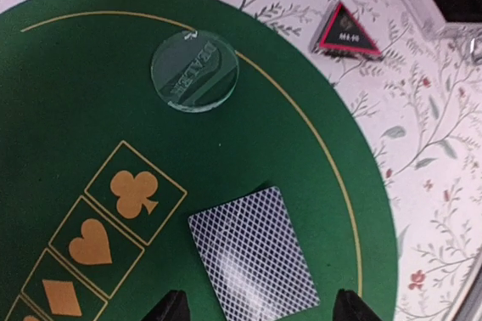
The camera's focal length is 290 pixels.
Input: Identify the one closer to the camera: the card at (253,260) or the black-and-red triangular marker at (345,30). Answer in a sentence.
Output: In the comparison between the card at (253,260) and the black-and-red triangular marker at (345,30), the closer to the camera is the card.
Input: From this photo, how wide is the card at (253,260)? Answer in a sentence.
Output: The span of the card at (253,260) from edge to edge is 2.4 in.
